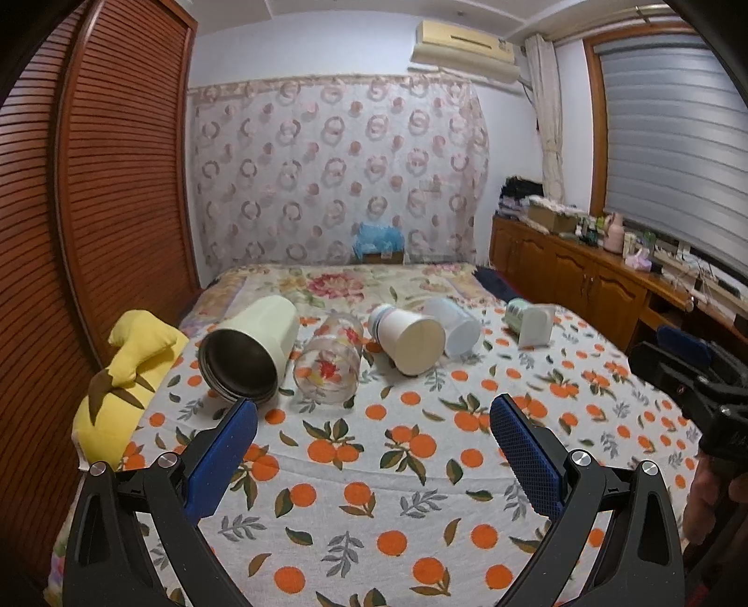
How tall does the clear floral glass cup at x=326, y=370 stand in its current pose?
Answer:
It stands 2.5 inches high.
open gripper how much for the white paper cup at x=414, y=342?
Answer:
About 2.4 inches across.
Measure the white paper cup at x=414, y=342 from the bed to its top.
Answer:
It stands 2.6 inches high.
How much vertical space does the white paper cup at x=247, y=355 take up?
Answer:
Its top is 3.5 inches up.
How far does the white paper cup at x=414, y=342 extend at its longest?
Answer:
It comes to about 3.8 inches.
